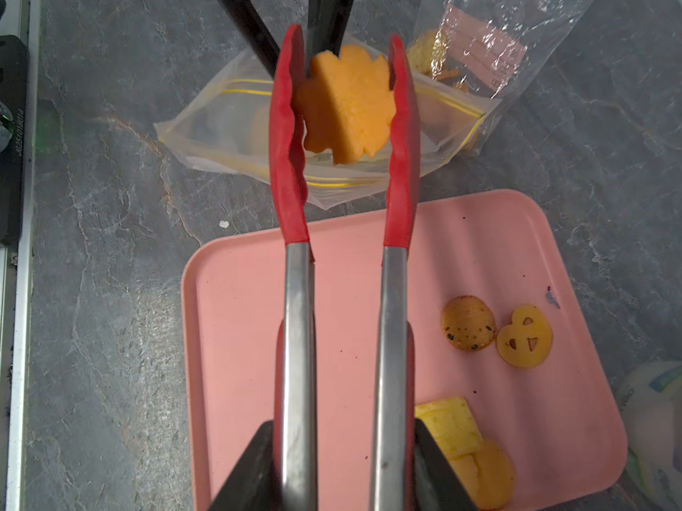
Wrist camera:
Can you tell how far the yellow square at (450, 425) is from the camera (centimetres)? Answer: It's about 23.8 cm away.
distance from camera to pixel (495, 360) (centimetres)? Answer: I'd estimate 26.8 cm.
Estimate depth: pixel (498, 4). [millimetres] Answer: It's roughly 273 mm from the lens.
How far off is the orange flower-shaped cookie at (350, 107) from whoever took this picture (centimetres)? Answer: It's 11.3 cm away.
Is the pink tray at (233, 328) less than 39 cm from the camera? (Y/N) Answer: Y
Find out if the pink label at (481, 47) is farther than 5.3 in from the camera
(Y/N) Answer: Y
